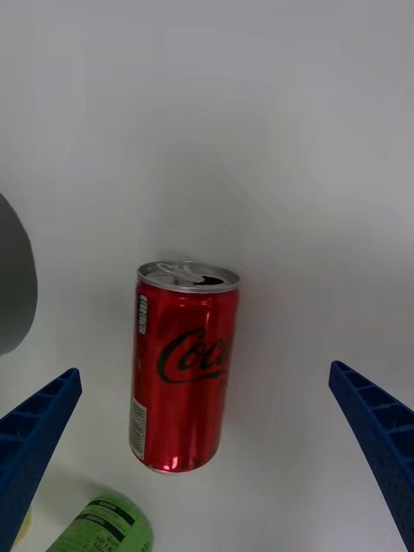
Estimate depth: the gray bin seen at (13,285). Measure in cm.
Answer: 23.9
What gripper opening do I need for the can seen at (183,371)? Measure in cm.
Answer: 4.9
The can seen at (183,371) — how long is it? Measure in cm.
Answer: 11.2
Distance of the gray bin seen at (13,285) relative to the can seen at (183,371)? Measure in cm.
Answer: 15.6
